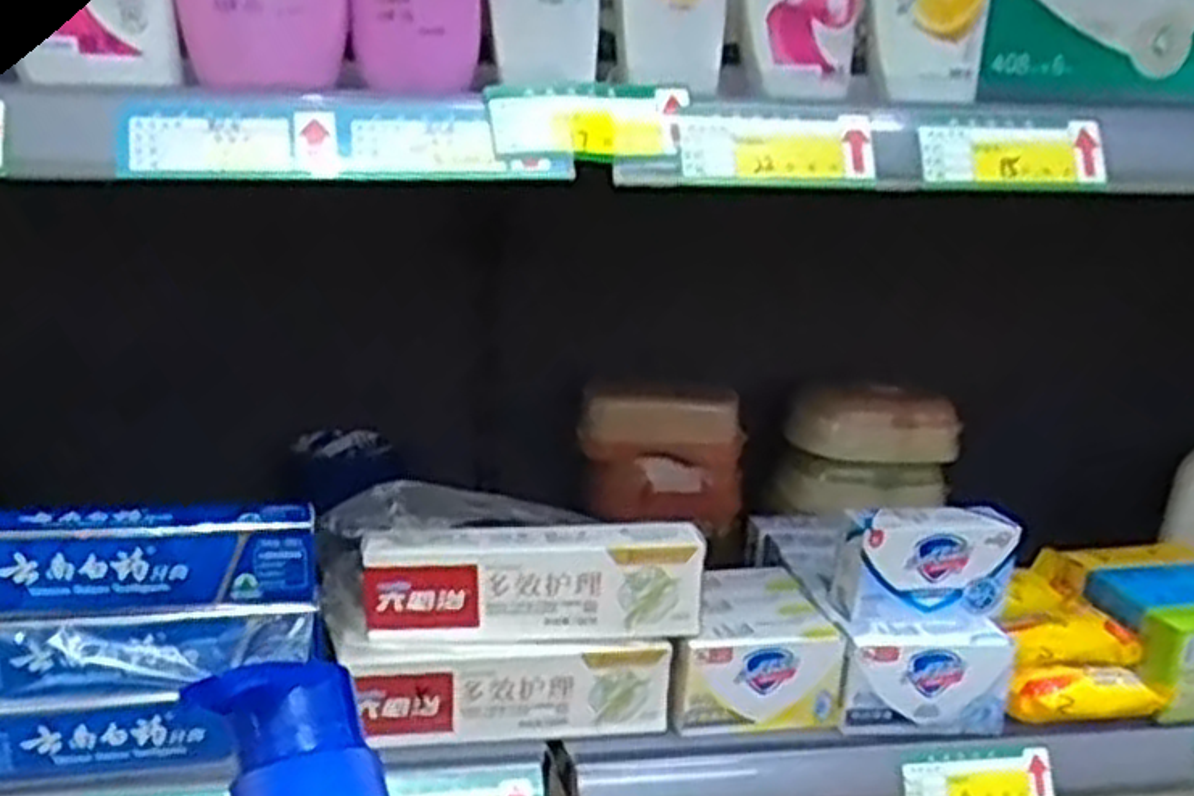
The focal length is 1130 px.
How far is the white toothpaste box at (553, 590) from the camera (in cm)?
65.4
